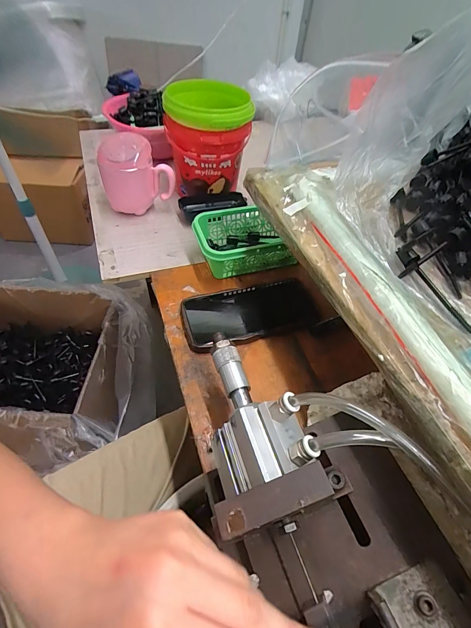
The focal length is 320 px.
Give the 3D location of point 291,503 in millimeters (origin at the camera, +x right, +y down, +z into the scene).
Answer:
(32, 110, 186)

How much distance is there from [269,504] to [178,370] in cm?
19.0

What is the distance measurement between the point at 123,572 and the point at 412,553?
187 mm

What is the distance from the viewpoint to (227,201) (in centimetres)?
54.3

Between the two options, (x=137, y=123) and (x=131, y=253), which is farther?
(x=137, y=123)

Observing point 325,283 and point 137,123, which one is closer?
point 325,283

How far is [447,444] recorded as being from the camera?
18.1 centimetres

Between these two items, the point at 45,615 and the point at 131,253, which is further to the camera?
the point at 131,253

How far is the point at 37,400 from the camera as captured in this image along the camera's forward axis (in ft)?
2.43

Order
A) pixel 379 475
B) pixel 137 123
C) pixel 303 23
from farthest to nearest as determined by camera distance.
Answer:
pixel 303 23
pixel 137 123
pixel 379 475

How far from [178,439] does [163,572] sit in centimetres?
32.1

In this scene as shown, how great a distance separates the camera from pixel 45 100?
135.7 cm

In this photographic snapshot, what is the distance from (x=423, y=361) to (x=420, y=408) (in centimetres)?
2.9

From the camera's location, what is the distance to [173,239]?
1.630ft

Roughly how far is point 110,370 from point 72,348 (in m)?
0.20

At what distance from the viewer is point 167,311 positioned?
40.4 cm

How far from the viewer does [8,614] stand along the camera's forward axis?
0.30 meters

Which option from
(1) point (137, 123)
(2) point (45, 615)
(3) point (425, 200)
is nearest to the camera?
(2) point (45, 615)

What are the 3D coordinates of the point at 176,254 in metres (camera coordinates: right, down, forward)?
(-0.088, -0.089, 0.476)

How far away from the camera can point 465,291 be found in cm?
26.2

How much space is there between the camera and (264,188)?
0.35m

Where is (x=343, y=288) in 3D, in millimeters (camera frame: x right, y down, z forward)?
(85, -20, 253)

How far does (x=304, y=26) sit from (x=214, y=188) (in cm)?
130.8
